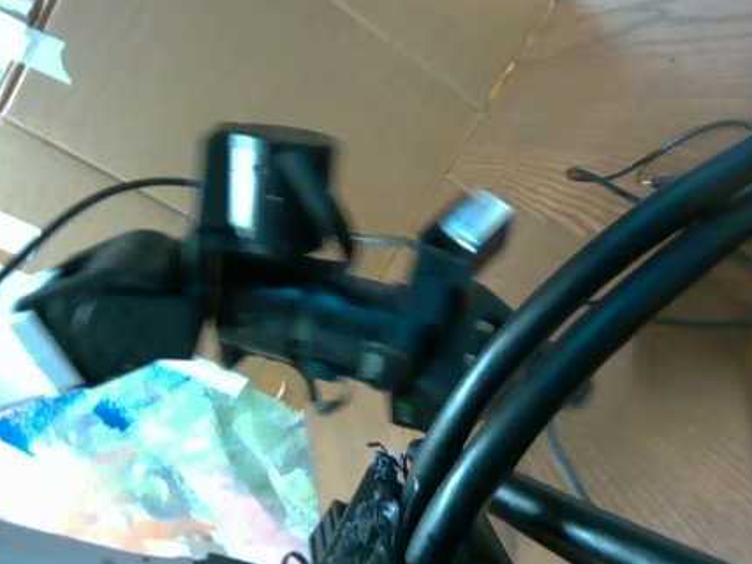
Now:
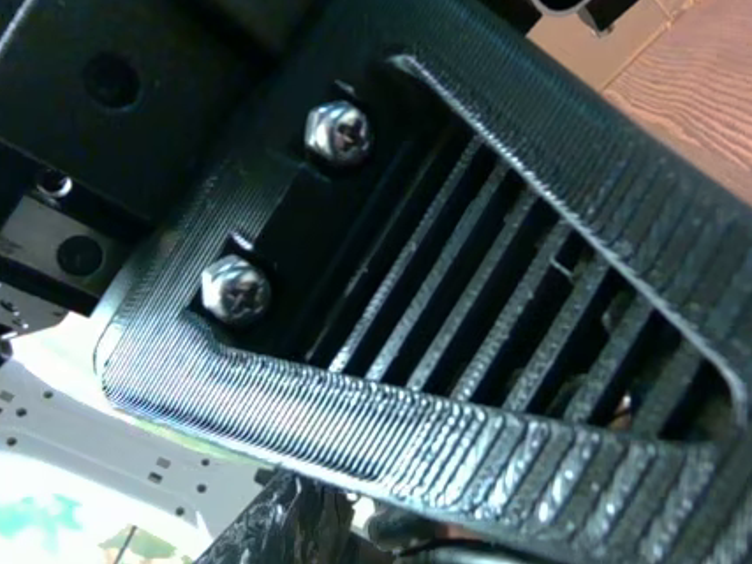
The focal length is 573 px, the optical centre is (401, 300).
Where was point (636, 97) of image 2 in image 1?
[469, 179]
